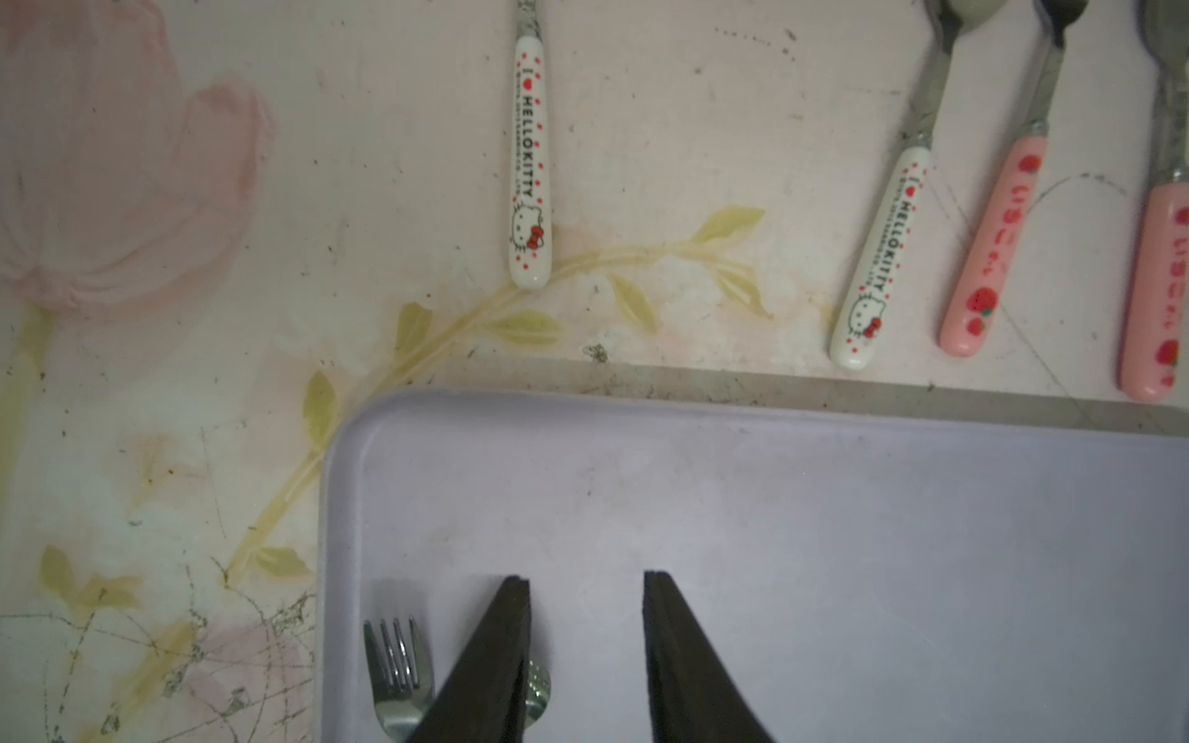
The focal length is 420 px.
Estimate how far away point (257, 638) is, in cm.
16.5
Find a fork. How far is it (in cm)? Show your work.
Position in the image: (398, 667)
Edges: (370, 684), (432, 673)
Span in the image = √((432 - 370)² + (684 - 673)²) = 63 px
Actual span ≈ 2.4 cm
Depth = focal length × actual span / span in the image = 420 × 2.4 / 63 = 16.0 cm
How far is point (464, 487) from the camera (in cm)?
16.5
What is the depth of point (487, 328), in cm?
16.2
